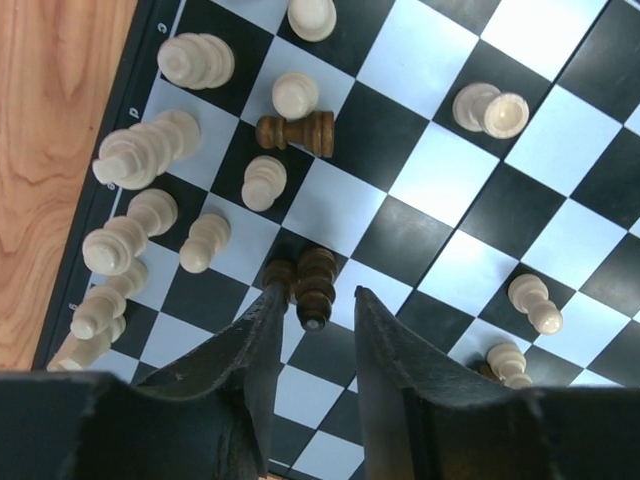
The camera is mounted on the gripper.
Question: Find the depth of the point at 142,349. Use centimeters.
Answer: Around 20.4 cm.

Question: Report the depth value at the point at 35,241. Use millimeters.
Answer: It's roughly 201 mm from the lens.

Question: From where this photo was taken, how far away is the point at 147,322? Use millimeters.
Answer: The point at 147,322 sits about 198 mm away.

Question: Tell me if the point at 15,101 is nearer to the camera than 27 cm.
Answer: Yep

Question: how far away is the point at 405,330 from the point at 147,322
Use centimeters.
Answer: About 13.8 cm, straight-line.

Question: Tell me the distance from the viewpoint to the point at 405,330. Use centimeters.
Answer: That's 10.3 cm.

